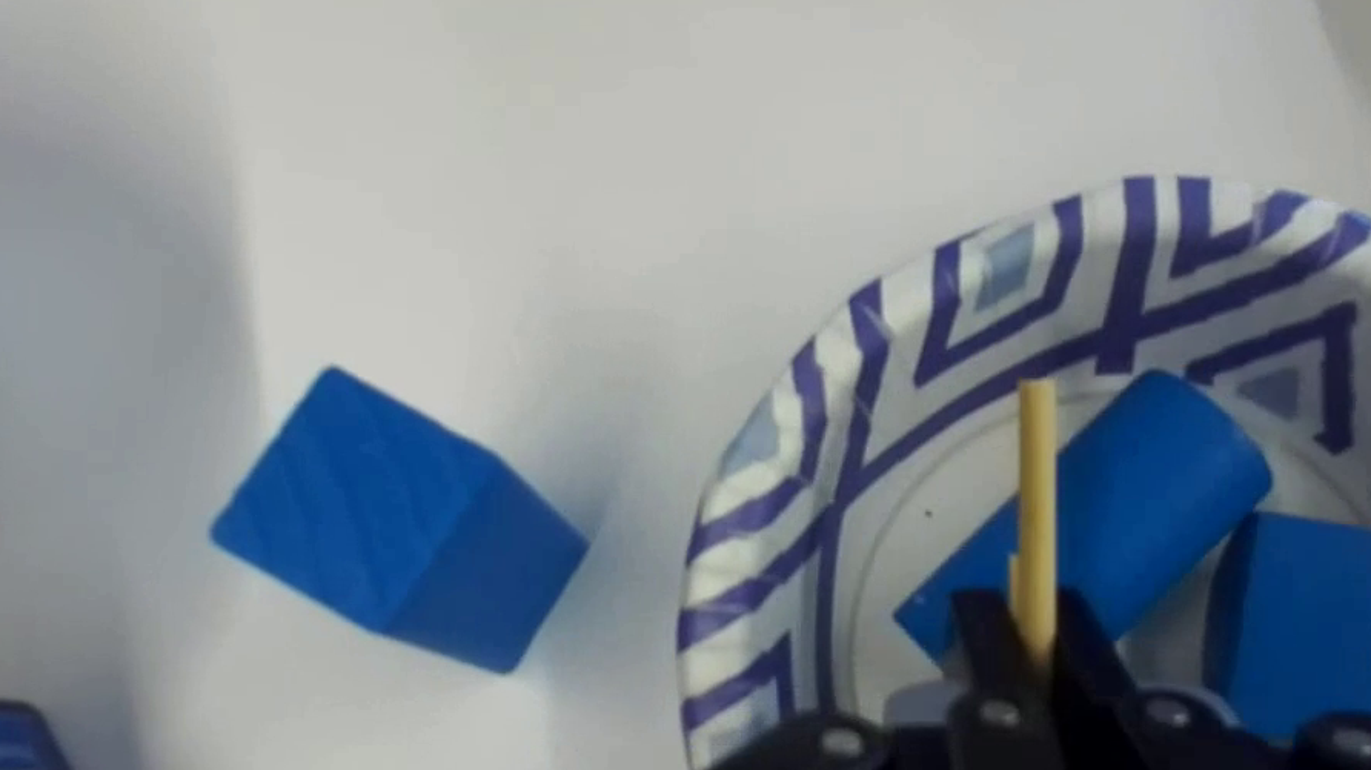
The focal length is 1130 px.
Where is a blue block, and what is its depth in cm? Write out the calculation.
Location: (380, 511)
Edges: (353, 619), (457, 435)
Size in pixels = √((457 - 353)² + (619 - 435)²) = 211 px
Physical size ≈ 2.8 cm
Distance = focal length · physical size / size in pixels = 1130 · 2.8 / 211 = 15.0 cm
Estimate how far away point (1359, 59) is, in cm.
23.0
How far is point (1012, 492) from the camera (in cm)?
20.7
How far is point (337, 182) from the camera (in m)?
0.223
